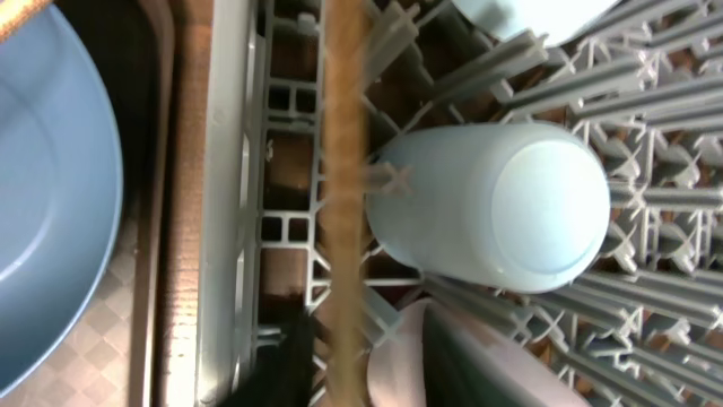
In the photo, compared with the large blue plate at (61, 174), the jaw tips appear lower.
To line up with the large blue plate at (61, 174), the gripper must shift left.
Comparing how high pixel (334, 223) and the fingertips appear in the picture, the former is higher.
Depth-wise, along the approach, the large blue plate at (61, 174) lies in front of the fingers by 8.8 centimeters.
